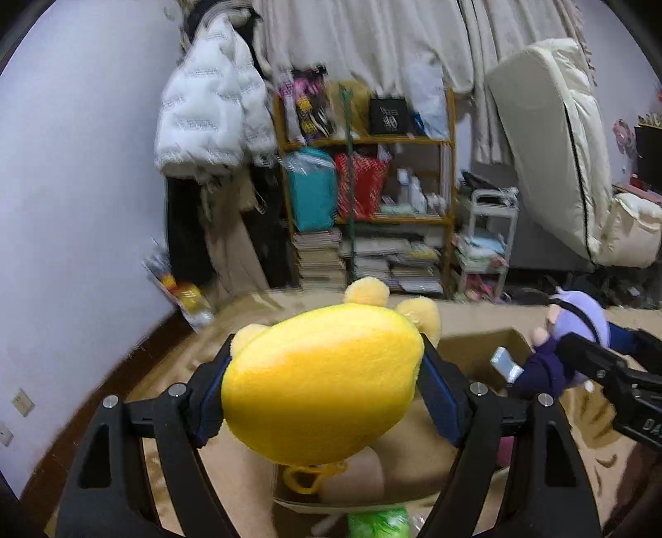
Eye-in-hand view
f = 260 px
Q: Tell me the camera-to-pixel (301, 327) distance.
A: 83 millimetres.
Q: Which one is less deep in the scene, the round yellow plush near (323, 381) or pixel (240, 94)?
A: The round yellow plush near (323, 381).
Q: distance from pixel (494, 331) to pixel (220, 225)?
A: 996 millimetres.
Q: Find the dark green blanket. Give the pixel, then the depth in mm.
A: Not in this picture.
